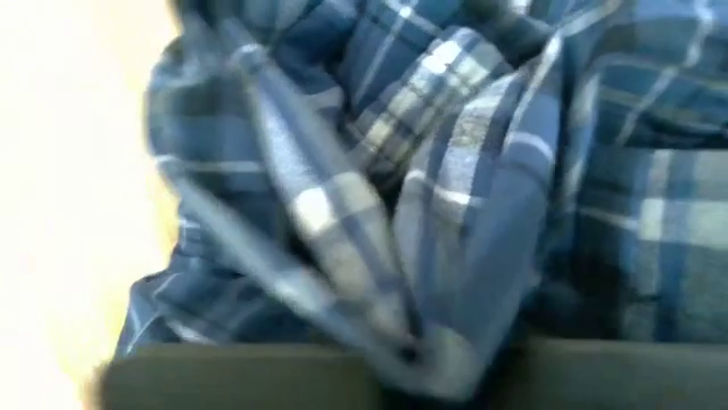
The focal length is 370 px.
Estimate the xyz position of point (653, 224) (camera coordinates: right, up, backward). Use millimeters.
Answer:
(61, -4, -78)

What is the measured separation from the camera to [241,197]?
3.15 inches

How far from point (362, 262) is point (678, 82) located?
0.082 meters

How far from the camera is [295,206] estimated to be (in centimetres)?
7.6

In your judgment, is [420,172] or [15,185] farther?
[15,185]

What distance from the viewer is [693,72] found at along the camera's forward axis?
0.082m

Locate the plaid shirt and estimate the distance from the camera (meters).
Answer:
(391,313), 0.065 meters

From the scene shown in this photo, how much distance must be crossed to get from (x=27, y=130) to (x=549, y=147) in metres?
0.144

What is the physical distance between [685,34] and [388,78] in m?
0.067

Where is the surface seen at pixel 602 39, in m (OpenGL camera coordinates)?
(0.056, 0.040, -0.086)

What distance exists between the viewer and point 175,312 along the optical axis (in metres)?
0.083

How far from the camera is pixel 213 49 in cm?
9.3

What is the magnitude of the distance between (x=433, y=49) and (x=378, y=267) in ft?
0.195

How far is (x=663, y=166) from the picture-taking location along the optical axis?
8.0cm

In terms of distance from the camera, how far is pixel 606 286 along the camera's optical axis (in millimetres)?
80

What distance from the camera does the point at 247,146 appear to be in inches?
3.26
